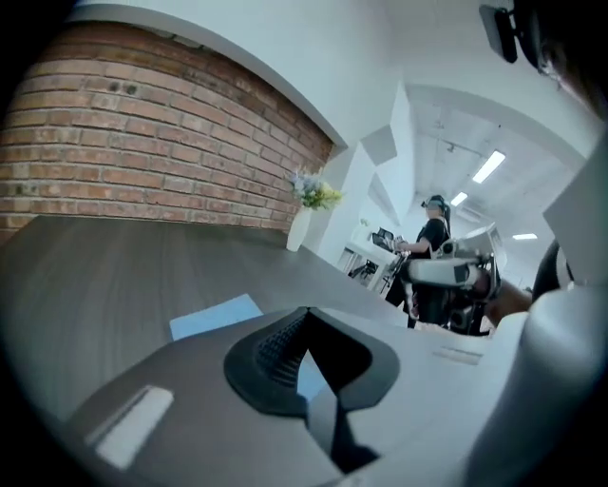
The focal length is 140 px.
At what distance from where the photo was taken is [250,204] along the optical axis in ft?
2.230

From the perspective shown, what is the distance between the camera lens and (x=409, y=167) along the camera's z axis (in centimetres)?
230.6

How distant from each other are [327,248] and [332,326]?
984 mm

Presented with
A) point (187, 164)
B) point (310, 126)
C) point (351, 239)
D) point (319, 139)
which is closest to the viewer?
point (187, 164)

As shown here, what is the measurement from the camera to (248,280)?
0.359 m

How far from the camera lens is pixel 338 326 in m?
0.077

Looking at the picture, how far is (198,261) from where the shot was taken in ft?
1.092

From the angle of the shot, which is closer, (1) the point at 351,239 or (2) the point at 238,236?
(2) the point at 238,236

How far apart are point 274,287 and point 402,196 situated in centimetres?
330.8

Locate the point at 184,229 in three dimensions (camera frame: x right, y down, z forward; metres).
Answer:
(-0.454, -0.043, 0.437)

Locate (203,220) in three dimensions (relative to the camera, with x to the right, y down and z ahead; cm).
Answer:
(-45.0, -9.2, 54.3)

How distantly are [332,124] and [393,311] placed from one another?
92.0cm

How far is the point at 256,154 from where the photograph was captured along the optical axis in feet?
1.911

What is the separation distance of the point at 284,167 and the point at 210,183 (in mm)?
389

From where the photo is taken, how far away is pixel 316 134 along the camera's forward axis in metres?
0.756

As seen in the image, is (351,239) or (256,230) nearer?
(256,230)

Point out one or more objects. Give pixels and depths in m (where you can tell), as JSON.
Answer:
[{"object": "notebook", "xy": [215, 316], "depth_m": 0.217}, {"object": "person", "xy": [432, 237]}]

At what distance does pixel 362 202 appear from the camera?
1149 millimetres
